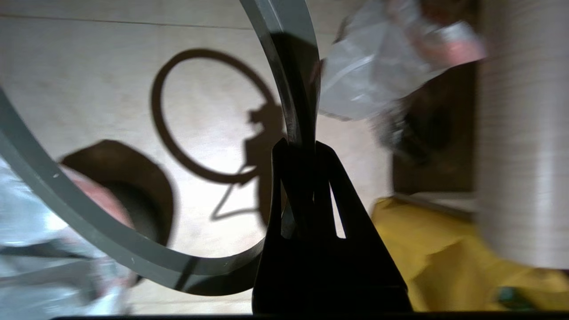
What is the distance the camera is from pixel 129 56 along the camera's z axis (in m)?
0.608

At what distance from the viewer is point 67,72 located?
0.596 metres

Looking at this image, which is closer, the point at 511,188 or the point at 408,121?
the point at 511,188

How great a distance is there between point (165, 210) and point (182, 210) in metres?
0.037

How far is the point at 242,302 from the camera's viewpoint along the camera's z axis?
64.2 cm

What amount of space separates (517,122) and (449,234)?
0.702 ft

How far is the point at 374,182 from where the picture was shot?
0.665m

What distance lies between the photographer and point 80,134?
1.970 ft

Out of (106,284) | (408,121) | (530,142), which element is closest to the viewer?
(530,142)

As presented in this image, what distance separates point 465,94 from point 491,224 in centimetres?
39.8

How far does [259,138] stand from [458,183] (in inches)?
16.81

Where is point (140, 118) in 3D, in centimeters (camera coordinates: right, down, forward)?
(-31.2, -9.1, 61.3)

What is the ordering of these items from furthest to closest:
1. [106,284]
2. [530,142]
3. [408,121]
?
[408,121]
[106,284]
[530,142]

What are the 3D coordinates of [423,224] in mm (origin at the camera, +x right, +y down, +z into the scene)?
(235, 108, 488)

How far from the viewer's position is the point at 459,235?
41.1 cm

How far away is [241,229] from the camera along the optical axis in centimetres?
64.1

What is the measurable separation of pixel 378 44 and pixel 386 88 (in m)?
0.071

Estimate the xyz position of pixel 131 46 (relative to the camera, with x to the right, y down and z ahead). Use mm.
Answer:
(-330, -245, 609)

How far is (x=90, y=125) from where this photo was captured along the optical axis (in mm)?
602

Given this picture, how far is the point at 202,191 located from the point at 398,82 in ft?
1.463

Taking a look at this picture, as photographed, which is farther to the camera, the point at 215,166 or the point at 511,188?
the point at 215,166

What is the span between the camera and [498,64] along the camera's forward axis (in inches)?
11.52
